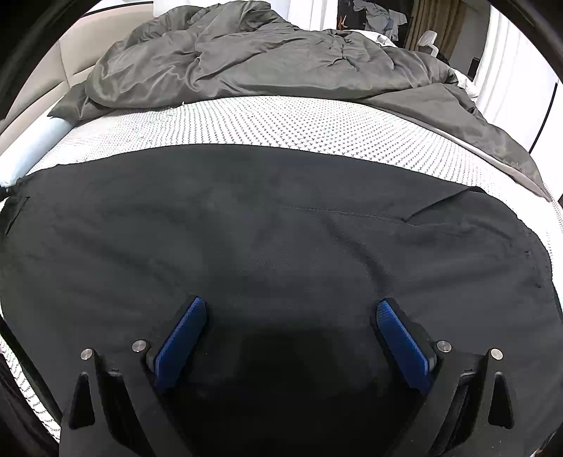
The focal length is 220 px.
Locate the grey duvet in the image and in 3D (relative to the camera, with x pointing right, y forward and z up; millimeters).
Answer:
(264, 60), at (-54, 360, 403)

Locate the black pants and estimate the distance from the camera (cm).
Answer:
(282,232), 15.1 cm

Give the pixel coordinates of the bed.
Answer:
[317,123]

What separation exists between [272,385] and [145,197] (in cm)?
18.4

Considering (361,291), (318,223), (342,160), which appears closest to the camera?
(361,291)

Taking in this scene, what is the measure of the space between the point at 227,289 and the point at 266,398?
68 millimetres

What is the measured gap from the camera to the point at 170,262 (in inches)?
5.15

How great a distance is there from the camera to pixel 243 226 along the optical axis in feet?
0.499

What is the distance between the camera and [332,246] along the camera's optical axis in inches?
5.75

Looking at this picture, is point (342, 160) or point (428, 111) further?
point (428, 111)

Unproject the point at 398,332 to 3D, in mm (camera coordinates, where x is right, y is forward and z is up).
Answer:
(52, 86, -44)

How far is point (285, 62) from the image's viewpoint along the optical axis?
360 mm

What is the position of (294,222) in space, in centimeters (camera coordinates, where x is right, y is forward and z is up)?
(0.5, 15.7, 1.2)

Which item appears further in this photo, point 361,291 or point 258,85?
point 258,85

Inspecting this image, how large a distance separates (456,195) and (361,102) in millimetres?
307

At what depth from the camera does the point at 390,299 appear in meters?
0.111

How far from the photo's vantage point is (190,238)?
0.470 feet

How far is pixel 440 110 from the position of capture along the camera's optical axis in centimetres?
31.3

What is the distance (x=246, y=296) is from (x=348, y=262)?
6.9 centimetres

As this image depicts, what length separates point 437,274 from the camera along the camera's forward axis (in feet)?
0.426
